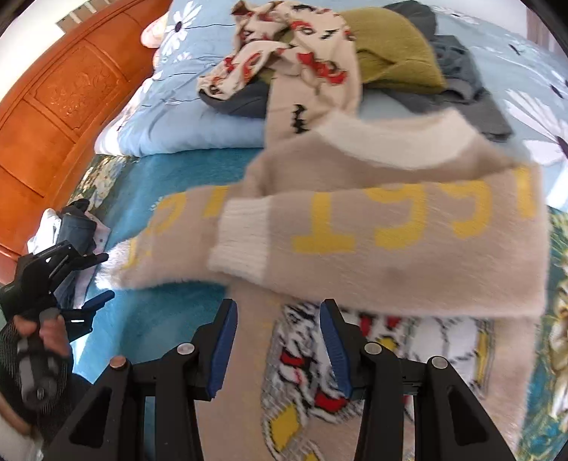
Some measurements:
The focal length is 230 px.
### How much farther from the viewer is the bed at 210,137 than the beige sweater at 410,273?
(A) 0.192 metres
(B) 0.111 metres
A

### How much farther from the viewer is point 187,53 than point 275,413?
(A) 0.416 metres
(B) 0.625 metres
A

### How much farther from the viewer is point 111,285 than point 329,428?
(A) 0.253 metres
(B) 0.178 metres
B

### How much farther from the viewer is point 241,52 than point 212,309?
(A) 0.026 metres
(B) 0.040 metres
(C) 0.094 metres
(D) 0.061 metres
B

### I need the actual distance from the beige sweater at 410,273 to the bed at 210,137, not the on-screen one.
(A) 0.183 metres
(B) 0.339 metres
(C) 1.153 metres
(D) 0.625 metres
B

